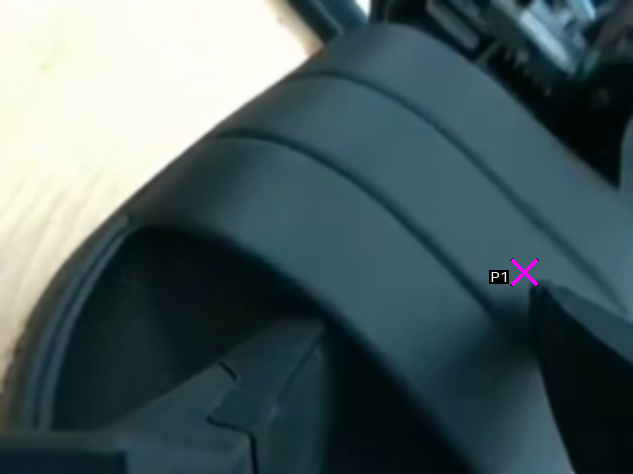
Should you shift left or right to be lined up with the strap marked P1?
right
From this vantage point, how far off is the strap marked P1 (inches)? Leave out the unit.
4.4
